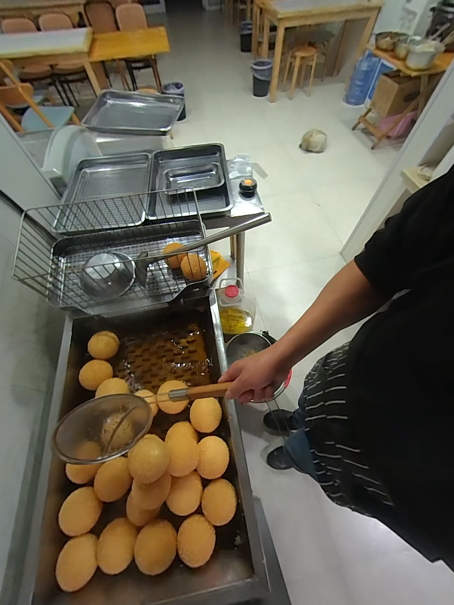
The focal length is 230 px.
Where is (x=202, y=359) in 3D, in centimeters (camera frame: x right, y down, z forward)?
(-7.9, 18.6, 76.8)

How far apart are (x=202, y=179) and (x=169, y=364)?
2.599 ft

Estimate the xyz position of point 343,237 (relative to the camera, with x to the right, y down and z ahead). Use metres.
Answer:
(0.998, -0.558, 2.012)

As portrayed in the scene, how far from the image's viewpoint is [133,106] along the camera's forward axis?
1.288 meters

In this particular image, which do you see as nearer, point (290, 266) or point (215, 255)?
point (215, 255)

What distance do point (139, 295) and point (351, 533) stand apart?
51.90 inches

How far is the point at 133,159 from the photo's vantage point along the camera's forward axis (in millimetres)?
1084

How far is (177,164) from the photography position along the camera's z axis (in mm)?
1122

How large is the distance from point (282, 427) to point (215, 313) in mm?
808

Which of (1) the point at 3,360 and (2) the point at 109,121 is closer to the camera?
(1) the point at 3,360

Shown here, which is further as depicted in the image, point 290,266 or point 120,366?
point 290,266

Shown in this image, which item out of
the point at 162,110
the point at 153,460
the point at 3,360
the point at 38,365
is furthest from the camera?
the point at 162,110

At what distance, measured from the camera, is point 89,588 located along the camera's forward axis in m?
0.496

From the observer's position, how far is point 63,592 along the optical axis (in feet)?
1.591

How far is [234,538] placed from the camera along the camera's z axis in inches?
20.87

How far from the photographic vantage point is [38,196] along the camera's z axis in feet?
3.073

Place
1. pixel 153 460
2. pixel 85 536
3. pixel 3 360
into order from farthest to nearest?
1. pixel 3 360
2. pixel 85 536
3. pixel 153 460

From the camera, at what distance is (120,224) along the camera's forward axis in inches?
31.61

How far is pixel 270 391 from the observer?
0.400 m

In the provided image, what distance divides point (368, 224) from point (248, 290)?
85.0 centimetres

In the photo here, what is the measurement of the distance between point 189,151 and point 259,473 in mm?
1555

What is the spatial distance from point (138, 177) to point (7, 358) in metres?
0.859

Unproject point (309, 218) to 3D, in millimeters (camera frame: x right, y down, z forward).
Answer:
(711, -717, 2013)
